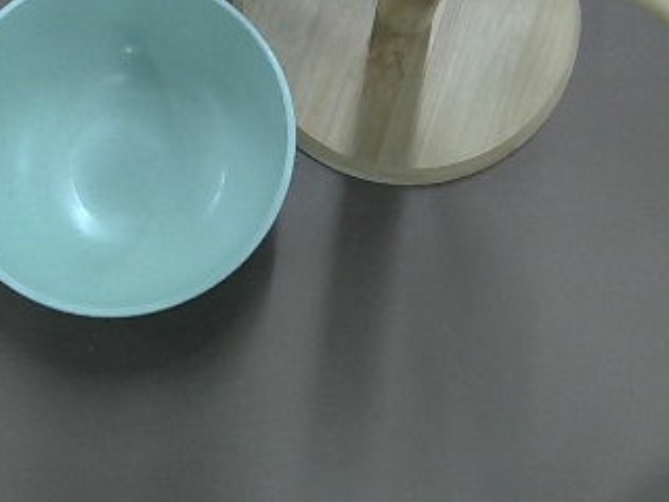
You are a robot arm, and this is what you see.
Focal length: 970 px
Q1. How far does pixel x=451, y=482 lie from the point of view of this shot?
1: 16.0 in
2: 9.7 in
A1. 1: 16.0 in

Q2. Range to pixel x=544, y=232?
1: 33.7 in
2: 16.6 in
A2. 2: 16.6 in

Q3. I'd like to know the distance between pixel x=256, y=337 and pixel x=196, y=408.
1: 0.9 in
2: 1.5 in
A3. 2: 1.5 in

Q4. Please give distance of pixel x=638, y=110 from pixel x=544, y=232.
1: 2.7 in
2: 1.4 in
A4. 1: 2.7 in

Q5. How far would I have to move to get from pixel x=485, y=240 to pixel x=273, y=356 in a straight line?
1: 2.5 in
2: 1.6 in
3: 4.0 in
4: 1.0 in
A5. 3: 4.0 in

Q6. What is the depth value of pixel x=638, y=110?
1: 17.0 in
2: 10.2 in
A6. 1: 17.0 in

